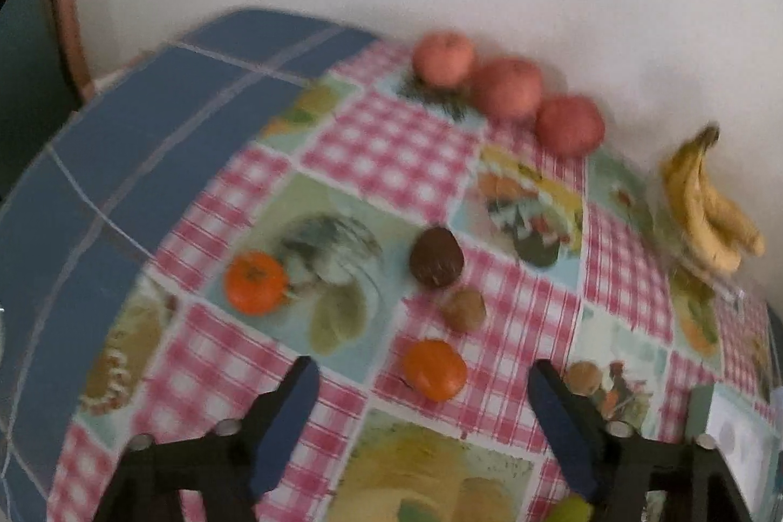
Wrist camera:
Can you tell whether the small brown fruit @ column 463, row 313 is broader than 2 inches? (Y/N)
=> N
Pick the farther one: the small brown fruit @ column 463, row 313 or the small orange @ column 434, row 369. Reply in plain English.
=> Measured from the camera, the farther of the small brown fruit @ column 463, row 313 and the small orange @ column 434, row 369 is the small brown fruit.
